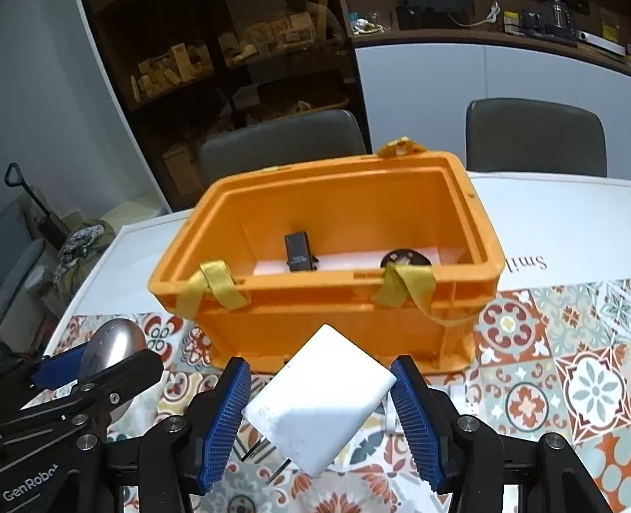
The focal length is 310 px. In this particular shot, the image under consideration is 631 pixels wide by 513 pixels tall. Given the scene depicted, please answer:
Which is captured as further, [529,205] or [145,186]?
[145,186]

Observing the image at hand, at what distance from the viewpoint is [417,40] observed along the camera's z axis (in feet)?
2.29

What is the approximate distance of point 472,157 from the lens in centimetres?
53.2

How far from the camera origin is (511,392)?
242mm

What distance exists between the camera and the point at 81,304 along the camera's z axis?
51.8 cm

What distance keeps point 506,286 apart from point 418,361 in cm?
16.4

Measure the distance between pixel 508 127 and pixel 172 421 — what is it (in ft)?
2.20

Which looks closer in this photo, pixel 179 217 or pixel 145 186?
pixel 179 217

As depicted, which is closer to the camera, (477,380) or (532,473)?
(532,473)

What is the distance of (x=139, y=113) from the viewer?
1.00 m

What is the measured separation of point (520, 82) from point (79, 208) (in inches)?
92.62

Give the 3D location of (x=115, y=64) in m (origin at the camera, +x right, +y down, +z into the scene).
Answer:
(-0.742, -0.743, 0.829)

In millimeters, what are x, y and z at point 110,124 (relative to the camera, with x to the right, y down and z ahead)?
(-1063, -714, 1275)

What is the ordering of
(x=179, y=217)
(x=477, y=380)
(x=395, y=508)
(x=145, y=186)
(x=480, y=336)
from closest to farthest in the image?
(x=395, y=508) → (x=477, y=380) → (x=480, y=336) → (x=179, y=217) → (x=145, y=186)

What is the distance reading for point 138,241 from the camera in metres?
0.64

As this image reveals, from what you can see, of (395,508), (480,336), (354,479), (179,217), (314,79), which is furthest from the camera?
(314,79)

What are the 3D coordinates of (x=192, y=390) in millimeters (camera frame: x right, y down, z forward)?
(-147, 156, 328)

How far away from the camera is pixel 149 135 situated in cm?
106.6

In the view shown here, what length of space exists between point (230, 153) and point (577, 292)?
69.6 cm

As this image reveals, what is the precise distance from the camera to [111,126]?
128.1 centimetres

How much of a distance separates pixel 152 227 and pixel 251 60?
63.5 cm

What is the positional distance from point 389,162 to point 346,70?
1.13 m

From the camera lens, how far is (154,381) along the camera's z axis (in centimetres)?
13.7
